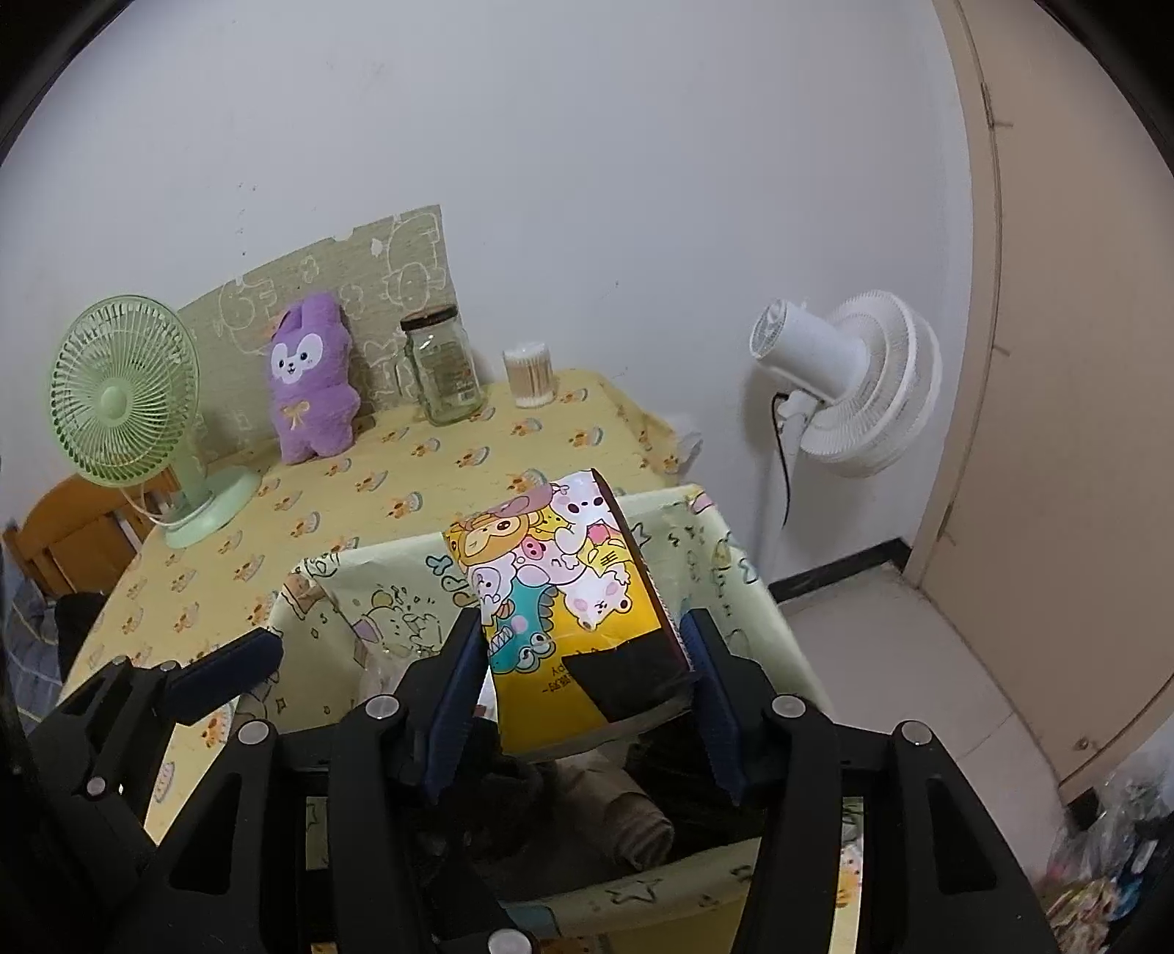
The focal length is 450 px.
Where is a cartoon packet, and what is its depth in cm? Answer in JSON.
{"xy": [588, 664], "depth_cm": 9.6}
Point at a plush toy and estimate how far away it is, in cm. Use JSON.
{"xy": [312, 409], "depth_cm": 49.3}
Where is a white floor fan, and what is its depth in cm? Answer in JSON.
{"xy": [858, 376], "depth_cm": 51.7}
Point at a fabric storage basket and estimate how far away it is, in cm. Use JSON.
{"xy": [397, 594], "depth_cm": 19.4}
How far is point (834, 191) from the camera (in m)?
0.538
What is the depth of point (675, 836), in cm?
11.5
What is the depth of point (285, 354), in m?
0.479
